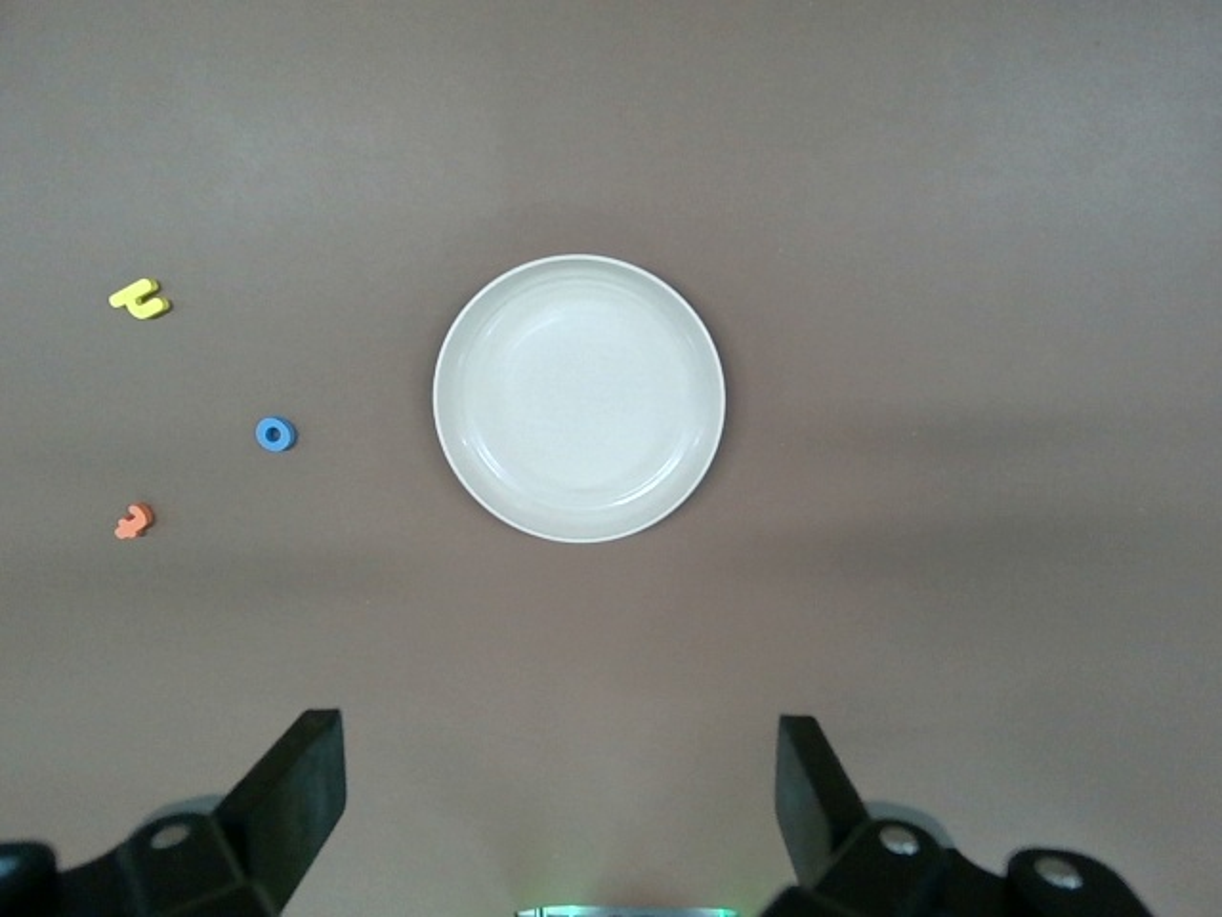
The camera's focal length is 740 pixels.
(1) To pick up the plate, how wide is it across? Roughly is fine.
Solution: 197 millimeters
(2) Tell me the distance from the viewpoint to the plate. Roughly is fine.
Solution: 519 millimeters
